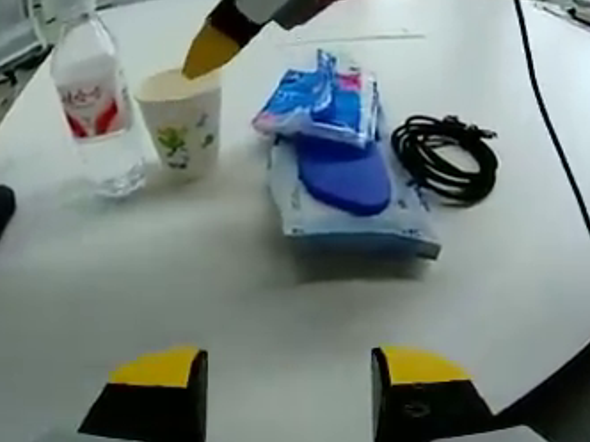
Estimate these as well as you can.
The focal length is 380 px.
Prompt: Which is closer: the white table near column 244, row 297, the surface at column 582, row 29?
Response: The white table near column 244, row 297

Prompt: Which is closer: the surface at column 4, row 332, the surface at column 176, row 203?
Response: The surface at column 4, row 332

Prompt: Which is closer: the surface at column 130, row 434, the paper cup near column 180, row 118?
Response: The surface at column 130, row 434

Prompt: Which is closer: the surface at column 551, row 366, the surface at column 454, row 61?
Response: The surface at column 551, row 366

Prompt: how far away is the surface at column 482, row 355 from the camera in this shot
(in centimetres)
Response: About 19.8 centimeters

